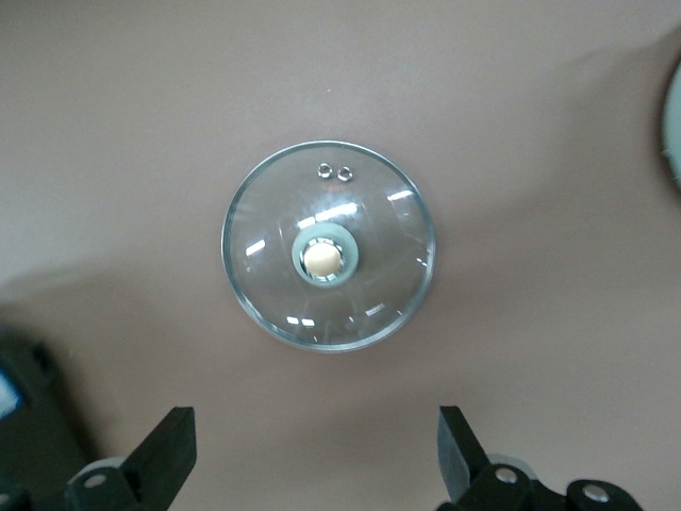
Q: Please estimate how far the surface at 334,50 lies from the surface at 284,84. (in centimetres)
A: Approx. 6.2 cm.
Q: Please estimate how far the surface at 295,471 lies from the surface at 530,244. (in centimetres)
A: Approx. 40.3 cm.
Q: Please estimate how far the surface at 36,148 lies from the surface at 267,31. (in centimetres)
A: Approx. 28.7 cm.
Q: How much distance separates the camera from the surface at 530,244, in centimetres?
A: Approx. 45.8 cm.
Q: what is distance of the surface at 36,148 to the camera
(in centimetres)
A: Approx. 45.4 cm.
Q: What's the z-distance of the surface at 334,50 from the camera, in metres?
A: Approx. 0.423 m.
